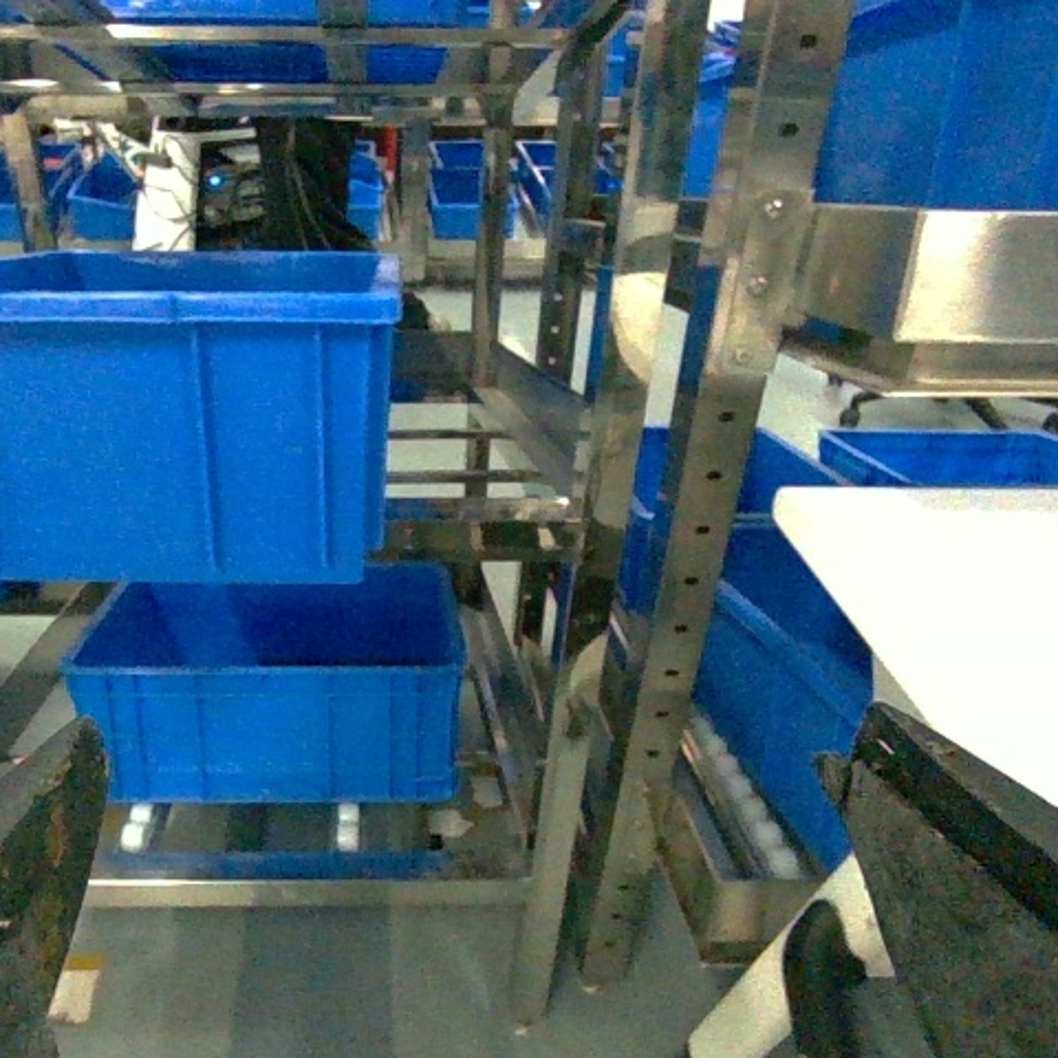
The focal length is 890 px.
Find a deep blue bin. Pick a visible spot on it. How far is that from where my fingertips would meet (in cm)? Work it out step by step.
Where the fingertips would meet: at (479, 752), depth ≈ 10.0 cm
Deep blue bin: at (241, 693), depth ≈ 92.6 cm
Forward = object depth − fingertip depth = 92.6 − 10.0 = 82.6 cm
Right of the fingertips ≈ -17.6 cm
Down from the fingertips ≈ 12.5 cm
Total distance = √(forward² + right² + down²) = √(82.6² + (-17.6)² + 12.5²) = 85.4 cm
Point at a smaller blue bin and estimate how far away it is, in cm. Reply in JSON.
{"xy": [849, 457], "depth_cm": 146.8}
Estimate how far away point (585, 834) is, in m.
1.01
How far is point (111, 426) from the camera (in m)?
0.49
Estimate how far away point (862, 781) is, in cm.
10.0
